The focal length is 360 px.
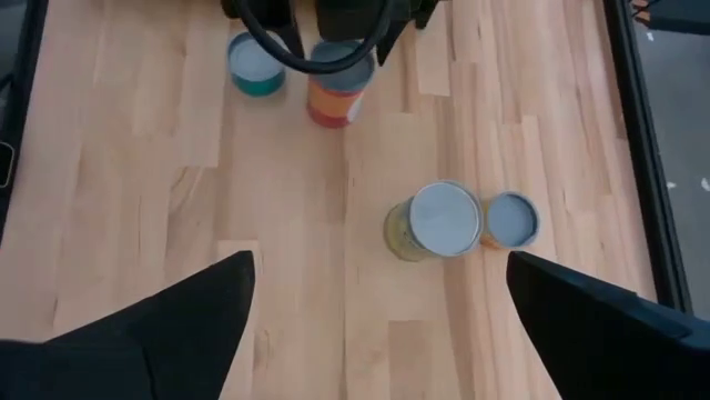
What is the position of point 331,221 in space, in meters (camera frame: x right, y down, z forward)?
(-0.022, 0.020, 0.400)

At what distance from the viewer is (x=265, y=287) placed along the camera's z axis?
1.228ft

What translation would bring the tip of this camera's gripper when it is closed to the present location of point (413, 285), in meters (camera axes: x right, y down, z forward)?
(0.058, 0.072, 0.290)

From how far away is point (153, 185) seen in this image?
0.378 metres

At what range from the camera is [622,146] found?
484 millimetres

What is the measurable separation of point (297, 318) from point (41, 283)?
0.811 feet

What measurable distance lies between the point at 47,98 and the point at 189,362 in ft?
1.471

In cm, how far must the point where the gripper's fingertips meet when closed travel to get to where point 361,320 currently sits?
29.3

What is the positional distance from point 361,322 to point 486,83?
0.340 m

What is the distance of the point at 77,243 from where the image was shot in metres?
0.355

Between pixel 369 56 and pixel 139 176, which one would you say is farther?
pixel 139 176

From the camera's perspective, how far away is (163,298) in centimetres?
7.4

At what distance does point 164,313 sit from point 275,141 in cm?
35.8

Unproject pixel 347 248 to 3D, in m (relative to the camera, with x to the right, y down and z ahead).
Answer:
(-0.004, 0.049, 0.397)

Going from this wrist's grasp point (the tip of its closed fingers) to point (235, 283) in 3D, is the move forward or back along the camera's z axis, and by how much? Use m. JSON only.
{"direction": "back", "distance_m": 0.018}

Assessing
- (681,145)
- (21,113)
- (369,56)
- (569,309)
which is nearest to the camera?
(569,309)

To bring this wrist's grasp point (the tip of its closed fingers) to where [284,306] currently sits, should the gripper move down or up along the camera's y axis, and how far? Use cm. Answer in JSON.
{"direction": "down", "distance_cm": 8.8}

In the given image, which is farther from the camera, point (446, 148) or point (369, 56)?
point (446, 148)

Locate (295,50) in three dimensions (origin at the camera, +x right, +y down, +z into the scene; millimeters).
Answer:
(-50, -137, 323)

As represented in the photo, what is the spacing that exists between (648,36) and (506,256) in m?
2.020

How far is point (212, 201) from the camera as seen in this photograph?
384 mm

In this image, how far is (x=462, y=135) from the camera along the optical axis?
44.9cm

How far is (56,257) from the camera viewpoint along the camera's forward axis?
35.0 cm

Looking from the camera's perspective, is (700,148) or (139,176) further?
(700,148)

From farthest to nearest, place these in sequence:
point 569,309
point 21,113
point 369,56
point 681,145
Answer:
point 681,145 → point 21,113 → point 369,56 → point 569,309

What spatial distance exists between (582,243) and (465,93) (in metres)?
0.238

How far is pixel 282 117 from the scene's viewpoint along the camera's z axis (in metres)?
0.417
